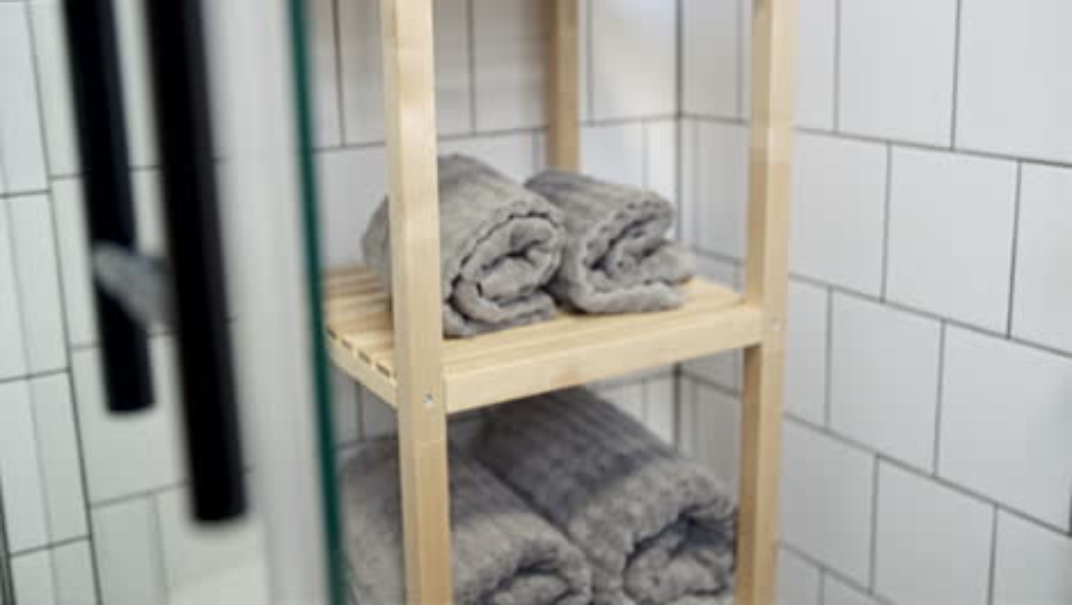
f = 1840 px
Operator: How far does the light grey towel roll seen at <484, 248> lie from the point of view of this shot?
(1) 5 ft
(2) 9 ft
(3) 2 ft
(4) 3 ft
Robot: (1) 5 ft
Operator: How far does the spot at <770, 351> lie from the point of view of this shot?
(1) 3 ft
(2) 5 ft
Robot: (2) 5 ft
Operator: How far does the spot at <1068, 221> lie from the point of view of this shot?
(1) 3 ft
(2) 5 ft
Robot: (2) 5 ft
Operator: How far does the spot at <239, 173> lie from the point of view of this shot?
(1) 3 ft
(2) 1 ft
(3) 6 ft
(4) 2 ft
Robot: (1) 3 ft
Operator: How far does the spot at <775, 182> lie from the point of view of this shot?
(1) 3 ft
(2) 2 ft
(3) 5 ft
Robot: (3) 5 ft
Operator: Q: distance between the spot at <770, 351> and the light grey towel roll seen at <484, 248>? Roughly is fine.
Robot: 1 ft.
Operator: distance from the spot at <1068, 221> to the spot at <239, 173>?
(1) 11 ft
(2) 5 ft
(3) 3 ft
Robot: (3) 3 ft
